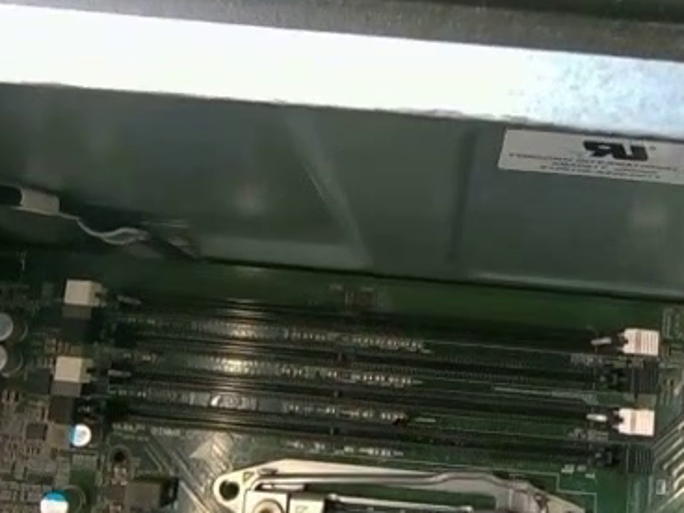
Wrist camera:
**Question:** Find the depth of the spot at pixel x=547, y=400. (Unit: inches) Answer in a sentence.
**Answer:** The camera depth at the spot at pixel x=547, y=400 is 7.7 in.

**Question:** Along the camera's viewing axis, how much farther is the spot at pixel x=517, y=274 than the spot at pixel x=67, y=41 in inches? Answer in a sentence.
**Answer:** Along the optical axis, the spot at pixel x=517, y=274 is offset behind the spot at pixel x=67, y=41 by 4.7 in.

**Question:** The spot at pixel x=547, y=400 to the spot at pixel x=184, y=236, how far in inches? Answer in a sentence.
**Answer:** The vector from the spot at pixel x=547, y=400 to the spot at pixel x=184, y=236 has a length of 4.2 in.

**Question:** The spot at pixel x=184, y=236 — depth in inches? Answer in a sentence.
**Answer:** The spot at pixel x=184, y=236 lies at roughly 7.8 in from the camera.

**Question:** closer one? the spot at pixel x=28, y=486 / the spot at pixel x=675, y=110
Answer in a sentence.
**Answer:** Between the spot at pixel x=28, y=486 and the spot at pixel x=675, y=110, the one more in the foreground is the spot at pixel x=675, y=110.

